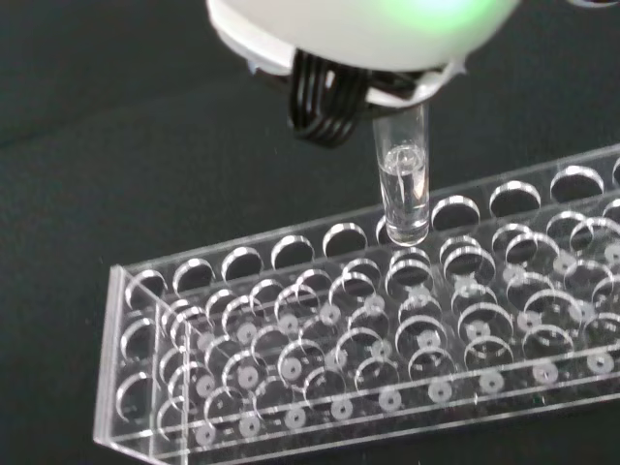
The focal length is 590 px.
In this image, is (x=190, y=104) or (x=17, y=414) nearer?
(x=17, y=414)

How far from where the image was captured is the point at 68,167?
1.454 feet

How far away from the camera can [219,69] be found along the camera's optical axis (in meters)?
0.452

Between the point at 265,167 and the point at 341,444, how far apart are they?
18.4 cm

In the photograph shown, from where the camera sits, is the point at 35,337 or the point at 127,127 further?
the point at 127,127

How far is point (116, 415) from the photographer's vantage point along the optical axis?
251mm

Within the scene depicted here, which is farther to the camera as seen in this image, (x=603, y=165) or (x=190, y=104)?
(x=190, y=104)

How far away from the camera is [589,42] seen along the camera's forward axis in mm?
369

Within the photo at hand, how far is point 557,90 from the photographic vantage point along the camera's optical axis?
0.357 m

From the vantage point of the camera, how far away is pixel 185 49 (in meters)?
0.475

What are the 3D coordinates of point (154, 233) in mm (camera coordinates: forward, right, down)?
(387, -104, 0)

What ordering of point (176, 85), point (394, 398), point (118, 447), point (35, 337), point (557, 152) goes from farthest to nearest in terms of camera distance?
1. point (176, 85)
2. point (35, 337)
3. point (557, 152)
4. point (394, 398)
5. point (118, 447)

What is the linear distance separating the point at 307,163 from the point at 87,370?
183 millimetres

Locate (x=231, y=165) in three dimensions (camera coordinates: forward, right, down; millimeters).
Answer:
(400, -55, -46)

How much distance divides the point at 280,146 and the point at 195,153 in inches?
2.50

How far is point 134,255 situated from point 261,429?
150mm

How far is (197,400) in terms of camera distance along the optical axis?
1.006ft

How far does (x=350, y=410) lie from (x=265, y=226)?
127mm

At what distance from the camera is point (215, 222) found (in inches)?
14.90

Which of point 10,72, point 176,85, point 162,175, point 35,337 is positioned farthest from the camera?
point 10,72

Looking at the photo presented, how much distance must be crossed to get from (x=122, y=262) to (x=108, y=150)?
0.335 feet

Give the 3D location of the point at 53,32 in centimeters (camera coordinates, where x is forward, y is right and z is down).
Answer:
(54.0, -23.4, -18.2)

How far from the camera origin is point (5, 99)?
0.509 m
